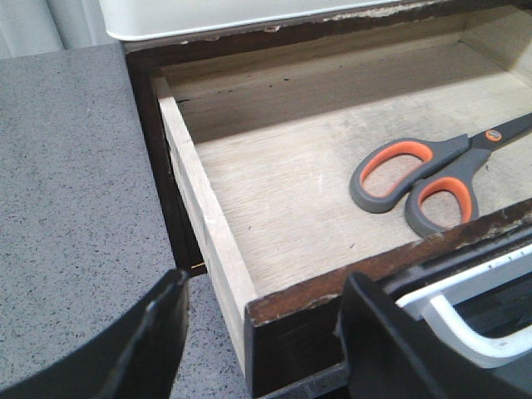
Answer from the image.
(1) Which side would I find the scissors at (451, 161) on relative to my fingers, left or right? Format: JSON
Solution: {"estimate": "right"}
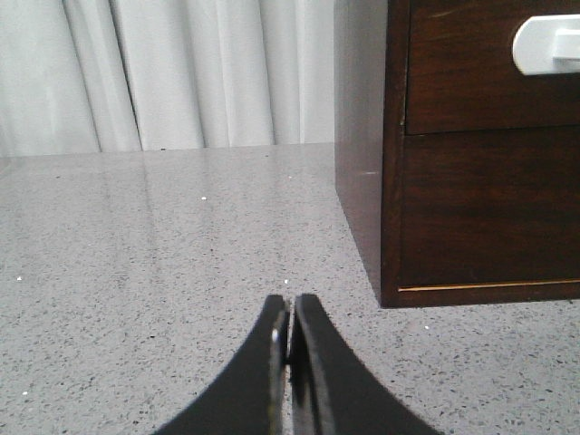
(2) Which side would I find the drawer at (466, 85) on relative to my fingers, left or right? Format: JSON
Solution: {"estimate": "right"}
